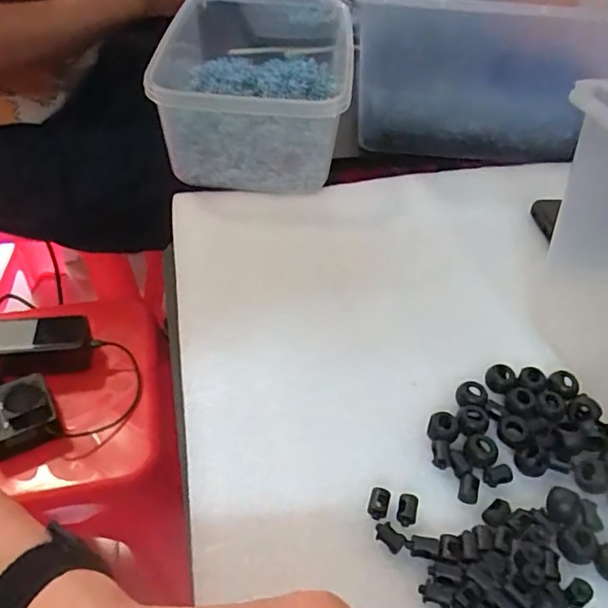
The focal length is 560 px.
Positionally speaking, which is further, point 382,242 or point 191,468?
point 382,242

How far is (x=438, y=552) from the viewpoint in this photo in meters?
0.263

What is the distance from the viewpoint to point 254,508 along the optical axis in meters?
0.281

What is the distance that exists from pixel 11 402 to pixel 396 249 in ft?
1.405

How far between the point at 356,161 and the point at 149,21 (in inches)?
15.01

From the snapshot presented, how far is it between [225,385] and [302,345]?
2.32 inches

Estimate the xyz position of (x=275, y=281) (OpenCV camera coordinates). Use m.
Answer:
(-0.021, -0.016, 0.399)

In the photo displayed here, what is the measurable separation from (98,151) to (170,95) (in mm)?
414

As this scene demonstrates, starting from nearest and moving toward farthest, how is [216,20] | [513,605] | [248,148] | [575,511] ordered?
[513,605], [575,511], [248,148], [216,20]

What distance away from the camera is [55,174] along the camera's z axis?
80.1 cm

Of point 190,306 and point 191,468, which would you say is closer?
point 191,468

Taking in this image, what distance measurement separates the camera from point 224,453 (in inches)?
11.82

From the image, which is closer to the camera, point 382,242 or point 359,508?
point 359,508

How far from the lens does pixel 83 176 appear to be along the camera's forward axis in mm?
799

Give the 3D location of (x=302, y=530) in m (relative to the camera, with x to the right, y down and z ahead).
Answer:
(-0.001, 0.110, 0.273)

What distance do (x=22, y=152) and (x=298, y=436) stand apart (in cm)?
67.4

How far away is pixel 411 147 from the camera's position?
52.6 centimetres

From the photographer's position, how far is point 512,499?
29.0 cm

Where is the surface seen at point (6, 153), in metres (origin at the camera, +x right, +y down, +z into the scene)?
(-0.415, -0.210, 0.783)

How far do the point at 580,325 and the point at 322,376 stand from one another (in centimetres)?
18.3

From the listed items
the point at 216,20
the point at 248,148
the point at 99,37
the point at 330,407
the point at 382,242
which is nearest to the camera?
the point at 330,407

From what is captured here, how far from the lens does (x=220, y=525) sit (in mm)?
273

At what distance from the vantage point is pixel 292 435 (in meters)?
0.311
